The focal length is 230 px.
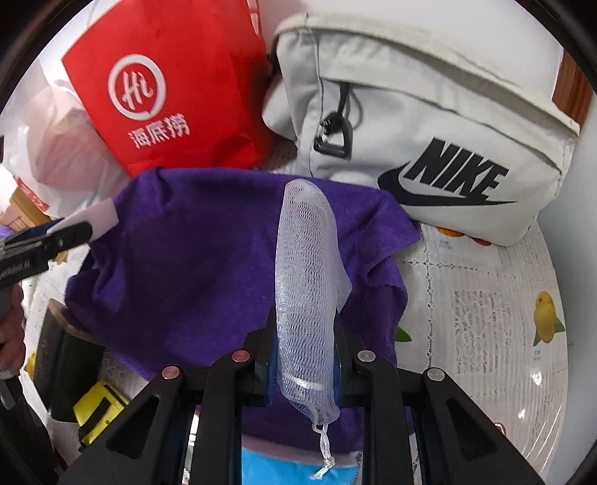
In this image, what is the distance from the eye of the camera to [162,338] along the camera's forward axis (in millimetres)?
165

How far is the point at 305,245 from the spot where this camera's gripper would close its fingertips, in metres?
0.05

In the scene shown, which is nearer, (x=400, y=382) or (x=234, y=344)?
(x=400, y=382)

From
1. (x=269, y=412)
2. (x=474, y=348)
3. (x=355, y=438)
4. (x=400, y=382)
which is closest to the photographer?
(x=400, y=382)

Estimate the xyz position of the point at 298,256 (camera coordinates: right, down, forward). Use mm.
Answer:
(-2, 1, 106)

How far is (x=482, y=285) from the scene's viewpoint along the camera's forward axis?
176mm

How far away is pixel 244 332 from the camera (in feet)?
0.56

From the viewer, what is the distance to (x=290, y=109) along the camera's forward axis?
18.4 centimetres

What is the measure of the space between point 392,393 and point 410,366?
12.0 centimetres

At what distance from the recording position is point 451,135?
130 mm

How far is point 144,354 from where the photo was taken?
157 mm

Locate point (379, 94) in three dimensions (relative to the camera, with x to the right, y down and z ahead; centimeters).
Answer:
(5.6, -11.7, 13.2)

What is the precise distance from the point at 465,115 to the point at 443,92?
0.082ft

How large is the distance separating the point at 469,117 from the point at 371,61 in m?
0.09

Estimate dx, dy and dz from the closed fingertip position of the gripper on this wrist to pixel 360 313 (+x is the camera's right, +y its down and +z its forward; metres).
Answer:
(0.040, 0.007, 0.029)

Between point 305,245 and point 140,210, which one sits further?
point 140,210

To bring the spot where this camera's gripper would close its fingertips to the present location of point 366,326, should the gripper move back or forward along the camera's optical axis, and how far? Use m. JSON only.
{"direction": "forward", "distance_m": 0.020}

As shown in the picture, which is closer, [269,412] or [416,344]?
[269,412]

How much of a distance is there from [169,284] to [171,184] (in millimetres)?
131

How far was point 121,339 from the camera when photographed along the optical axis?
163 millimetres

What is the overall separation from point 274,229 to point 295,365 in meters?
0.15

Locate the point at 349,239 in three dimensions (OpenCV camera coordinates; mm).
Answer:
(39, -12, 193)

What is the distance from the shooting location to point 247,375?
0.07 m

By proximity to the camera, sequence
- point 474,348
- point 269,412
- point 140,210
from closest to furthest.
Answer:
point 269,412 → point 474,348 → point 140,210

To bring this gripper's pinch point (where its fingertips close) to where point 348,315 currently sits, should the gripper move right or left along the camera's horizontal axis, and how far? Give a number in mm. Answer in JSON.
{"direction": "right", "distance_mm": 32}

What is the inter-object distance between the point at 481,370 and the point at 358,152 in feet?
0.71

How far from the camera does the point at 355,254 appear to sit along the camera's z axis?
18.5cm
